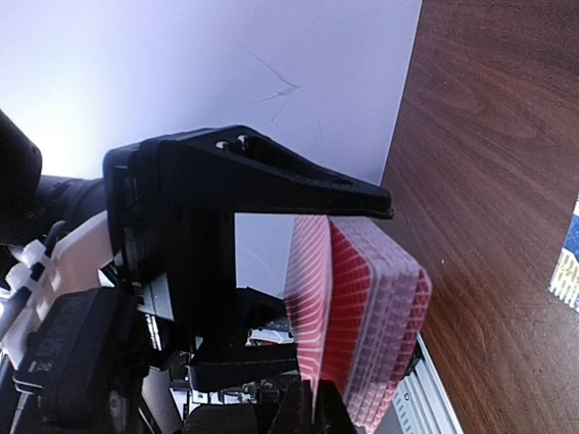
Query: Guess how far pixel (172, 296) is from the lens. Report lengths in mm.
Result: 123
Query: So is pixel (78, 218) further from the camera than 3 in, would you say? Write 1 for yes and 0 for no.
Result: 1
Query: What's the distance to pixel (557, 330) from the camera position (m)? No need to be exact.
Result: 0.19
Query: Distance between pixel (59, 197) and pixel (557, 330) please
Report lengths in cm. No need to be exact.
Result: 33
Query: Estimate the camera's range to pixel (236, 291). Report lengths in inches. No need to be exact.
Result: 7
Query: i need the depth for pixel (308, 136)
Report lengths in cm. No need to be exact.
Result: 54
